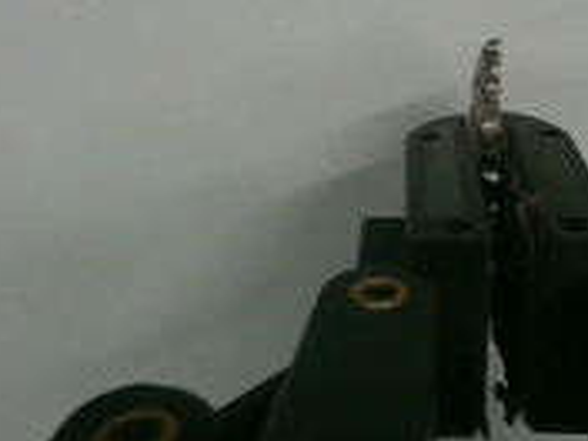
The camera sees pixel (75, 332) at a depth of 127 millimetres.
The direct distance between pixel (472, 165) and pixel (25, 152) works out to 88 millimetres.
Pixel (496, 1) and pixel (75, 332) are 101 millimetres apart.
